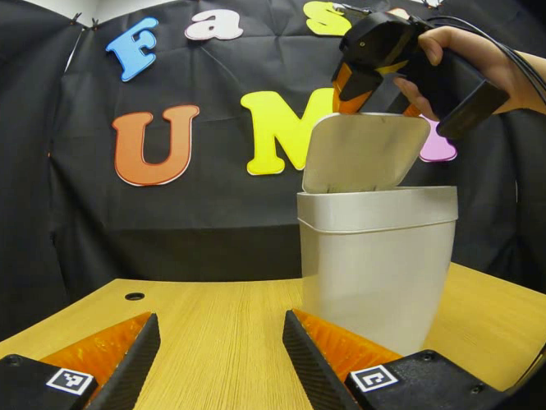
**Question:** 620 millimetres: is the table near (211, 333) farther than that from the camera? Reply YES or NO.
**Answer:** NO

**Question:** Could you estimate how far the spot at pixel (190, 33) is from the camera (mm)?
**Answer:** 743

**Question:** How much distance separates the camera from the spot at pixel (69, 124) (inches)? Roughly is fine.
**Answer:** 26

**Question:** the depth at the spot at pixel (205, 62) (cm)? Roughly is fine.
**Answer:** 76

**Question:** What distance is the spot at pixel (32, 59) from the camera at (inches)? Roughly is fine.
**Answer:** 18

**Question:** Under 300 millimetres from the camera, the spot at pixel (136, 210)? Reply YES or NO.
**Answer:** NO

